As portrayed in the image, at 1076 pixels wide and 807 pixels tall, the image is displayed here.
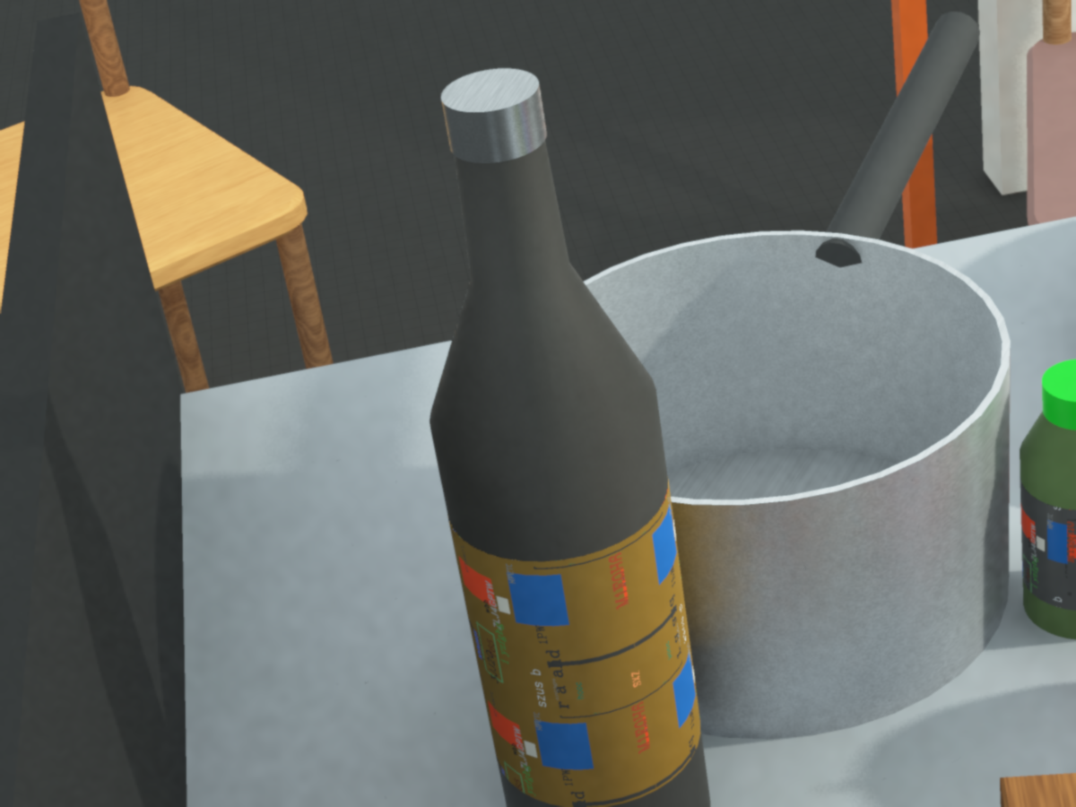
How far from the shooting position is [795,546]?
78.9 cm

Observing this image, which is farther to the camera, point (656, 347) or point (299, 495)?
point (299, 495)

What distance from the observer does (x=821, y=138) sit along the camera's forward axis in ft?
10.061

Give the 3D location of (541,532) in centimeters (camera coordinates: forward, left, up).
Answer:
(70.2, -0.1, -4.2)

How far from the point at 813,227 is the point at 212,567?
1959 mm

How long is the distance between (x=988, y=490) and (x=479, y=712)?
0.222m

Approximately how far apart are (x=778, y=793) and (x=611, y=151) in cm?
236.4

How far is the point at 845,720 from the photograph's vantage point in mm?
840

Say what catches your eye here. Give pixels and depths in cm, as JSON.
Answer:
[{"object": "bottle", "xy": [558, 493], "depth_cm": 69.4}]

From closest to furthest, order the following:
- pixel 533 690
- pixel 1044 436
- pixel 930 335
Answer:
pixel 533 690 < pixel 1044 436 < pixel 930 335

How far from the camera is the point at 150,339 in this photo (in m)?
1.041

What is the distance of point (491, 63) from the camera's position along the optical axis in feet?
11.300

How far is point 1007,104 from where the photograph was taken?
9.126 ft

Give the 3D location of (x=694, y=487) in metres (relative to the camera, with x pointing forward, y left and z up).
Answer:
(0.983, -0.071, -0.038)

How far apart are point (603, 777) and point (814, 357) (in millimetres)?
276

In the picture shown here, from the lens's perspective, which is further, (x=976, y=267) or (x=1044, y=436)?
(x=976, y=267)

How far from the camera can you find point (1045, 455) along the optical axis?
2.729 ft

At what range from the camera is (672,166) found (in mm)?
3059
